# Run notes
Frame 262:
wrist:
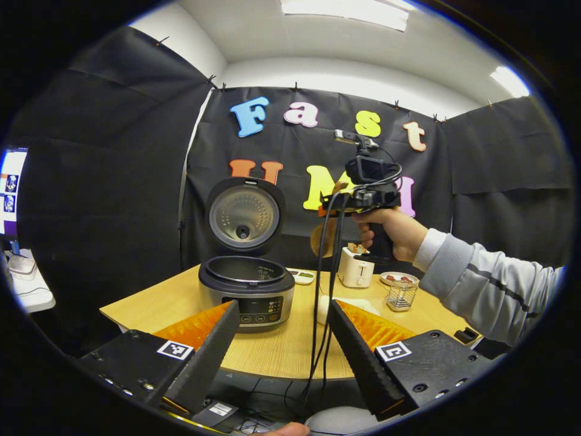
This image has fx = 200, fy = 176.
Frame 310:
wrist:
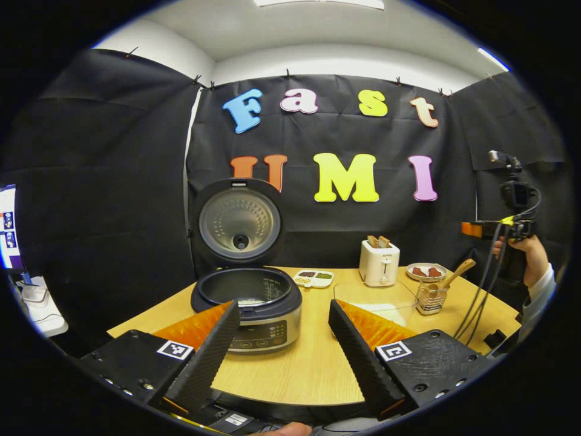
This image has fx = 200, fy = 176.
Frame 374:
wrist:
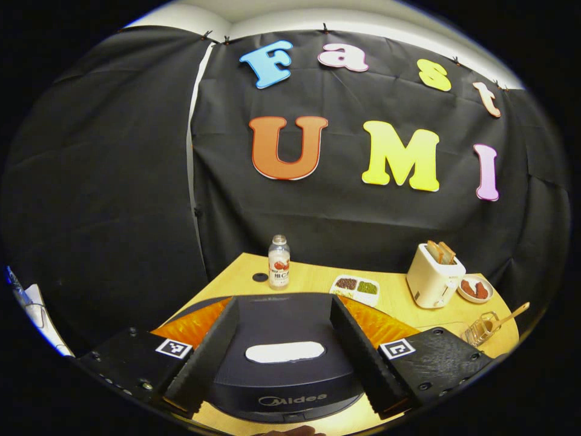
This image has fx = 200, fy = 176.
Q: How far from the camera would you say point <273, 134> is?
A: Around 26.4 inches
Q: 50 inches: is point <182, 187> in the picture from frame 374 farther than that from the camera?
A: No
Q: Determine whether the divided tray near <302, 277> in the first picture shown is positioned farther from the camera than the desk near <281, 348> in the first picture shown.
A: Yes
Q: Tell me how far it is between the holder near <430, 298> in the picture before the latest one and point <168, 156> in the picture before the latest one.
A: Around 51.1 inches
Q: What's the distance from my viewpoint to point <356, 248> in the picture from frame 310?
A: Around 36.3 inches
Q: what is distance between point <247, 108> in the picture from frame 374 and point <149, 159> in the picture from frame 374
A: Around 18.1 inches
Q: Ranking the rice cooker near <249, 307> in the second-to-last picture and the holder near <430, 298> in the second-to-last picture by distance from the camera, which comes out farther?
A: The holder
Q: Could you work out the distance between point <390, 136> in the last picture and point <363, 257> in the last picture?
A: Around 21.5 inches
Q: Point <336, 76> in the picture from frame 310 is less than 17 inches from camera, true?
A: No
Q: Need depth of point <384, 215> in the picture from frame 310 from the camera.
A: Around 35.3 inches
